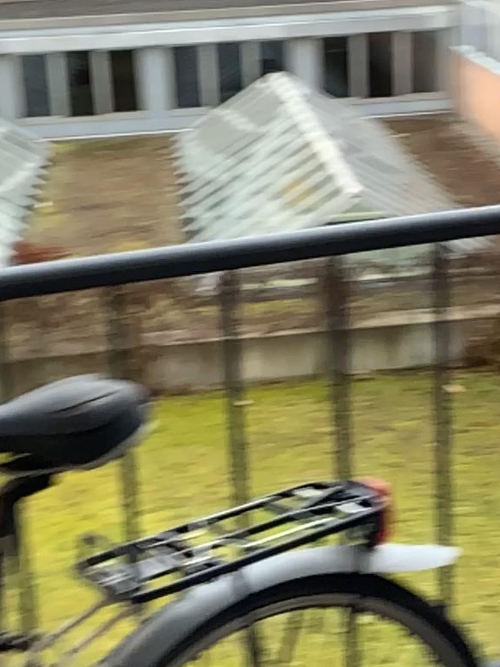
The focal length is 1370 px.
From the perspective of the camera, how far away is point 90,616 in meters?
1.42

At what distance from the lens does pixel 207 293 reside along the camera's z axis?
1493 millimetres

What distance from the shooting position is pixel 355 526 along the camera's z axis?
1548mm

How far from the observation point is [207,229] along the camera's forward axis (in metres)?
1.51

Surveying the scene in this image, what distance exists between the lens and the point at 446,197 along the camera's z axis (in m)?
1.69

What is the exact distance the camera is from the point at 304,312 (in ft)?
5.04

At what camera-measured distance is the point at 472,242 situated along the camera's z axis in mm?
1567

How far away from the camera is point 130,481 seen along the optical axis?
1.48 metres
